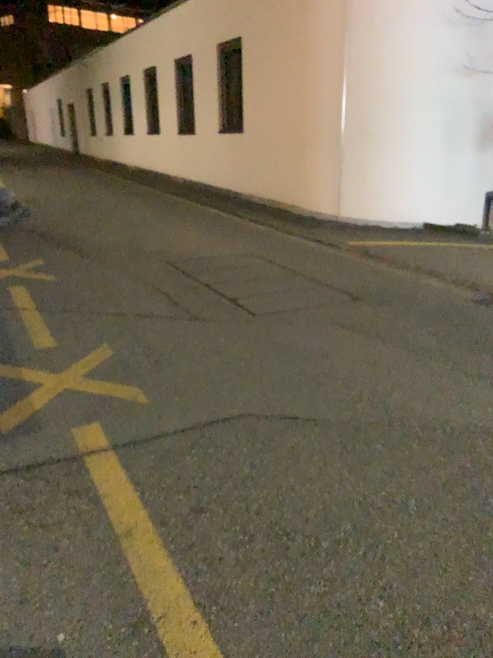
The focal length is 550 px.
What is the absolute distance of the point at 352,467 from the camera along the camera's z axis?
267 centimetres

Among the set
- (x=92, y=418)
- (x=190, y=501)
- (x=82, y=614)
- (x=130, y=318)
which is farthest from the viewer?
(x=130, y=318)

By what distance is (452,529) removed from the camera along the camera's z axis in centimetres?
225

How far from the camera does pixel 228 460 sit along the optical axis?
2.72 metres

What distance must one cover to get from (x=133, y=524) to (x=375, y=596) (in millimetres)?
971

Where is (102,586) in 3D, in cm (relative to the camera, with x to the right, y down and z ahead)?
(-50, 93, 195)

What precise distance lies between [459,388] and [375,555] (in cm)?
172

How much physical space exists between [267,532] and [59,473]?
102 cm

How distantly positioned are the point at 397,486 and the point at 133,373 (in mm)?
1842

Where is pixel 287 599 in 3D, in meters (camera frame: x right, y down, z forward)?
(0.15, 0.96, 1.92)

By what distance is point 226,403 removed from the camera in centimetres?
327

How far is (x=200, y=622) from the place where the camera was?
1823 mm

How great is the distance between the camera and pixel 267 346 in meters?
4.11

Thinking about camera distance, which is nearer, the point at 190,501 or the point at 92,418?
the point at 190,501

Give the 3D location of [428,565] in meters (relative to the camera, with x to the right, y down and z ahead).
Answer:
(0.69, 0.91, 2.07)

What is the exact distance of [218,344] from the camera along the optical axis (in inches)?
163

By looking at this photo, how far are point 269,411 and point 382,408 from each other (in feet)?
2.19

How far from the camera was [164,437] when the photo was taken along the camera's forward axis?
115 inches

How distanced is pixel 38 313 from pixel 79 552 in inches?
117

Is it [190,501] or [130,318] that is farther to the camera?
[130,318]

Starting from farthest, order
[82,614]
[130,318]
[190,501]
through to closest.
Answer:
[130,318] > [190,501] > [82,614]

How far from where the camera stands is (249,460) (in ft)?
8.92
